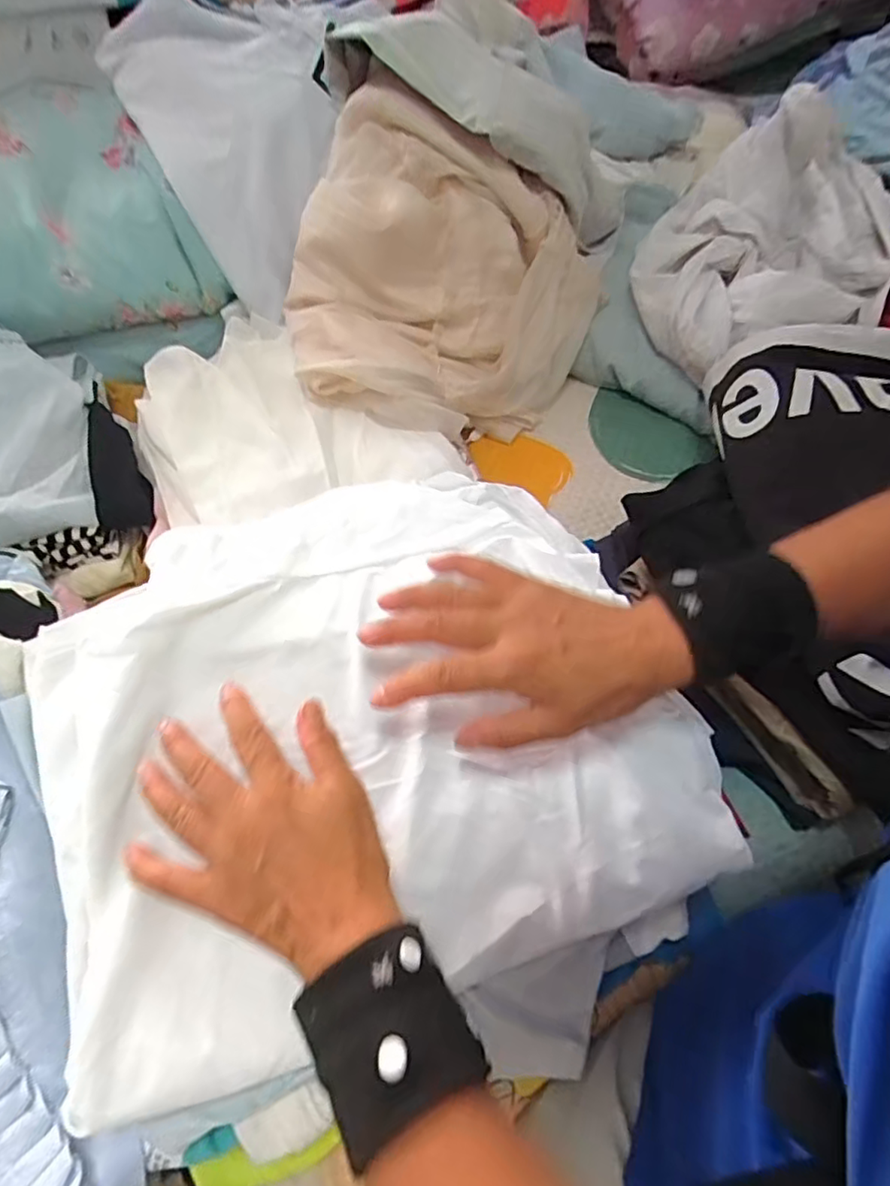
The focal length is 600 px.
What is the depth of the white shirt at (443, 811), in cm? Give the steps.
Opposite edges: (44, 807), (730, 807)
Actual size ≈ 39.7 cm
Size in pixels = 730 - 44 = 686 px
Depth = focal length × actual size / size in pixels = 600 × 39.7 / 686 = 34.7 cm
